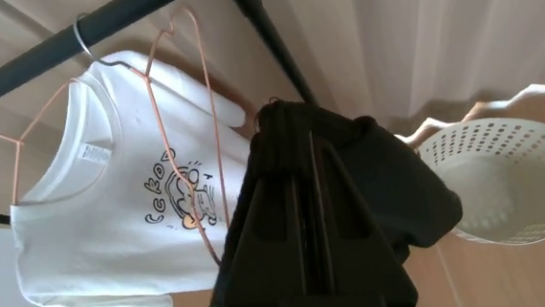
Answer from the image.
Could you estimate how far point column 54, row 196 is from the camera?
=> From where the picture was taken, point column 54, row 196 is about 47 cm away.
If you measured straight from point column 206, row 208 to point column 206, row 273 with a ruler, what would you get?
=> The straight-line distance between point column 206, row 208 and point column 206, row 273 is 16 cm.
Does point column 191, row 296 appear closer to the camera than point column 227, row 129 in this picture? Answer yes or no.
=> No
